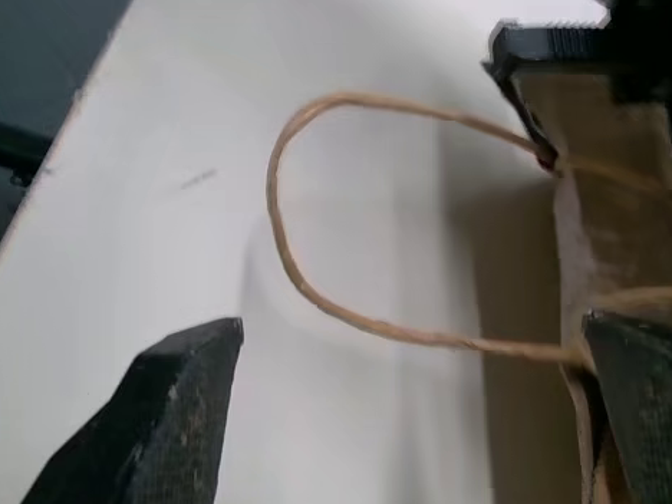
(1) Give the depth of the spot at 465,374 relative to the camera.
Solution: 19.1cm
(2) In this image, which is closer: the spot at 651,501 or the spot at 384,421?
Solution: the spot at 651,501
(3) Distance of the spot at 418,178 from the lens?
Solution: 22.8cm
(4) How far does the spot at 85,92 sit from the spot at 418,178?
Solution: 12.4cm
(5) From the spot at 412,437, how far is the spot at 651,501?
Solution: 10.2cm
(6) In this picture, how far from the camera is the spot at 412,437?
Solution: 17.3cm
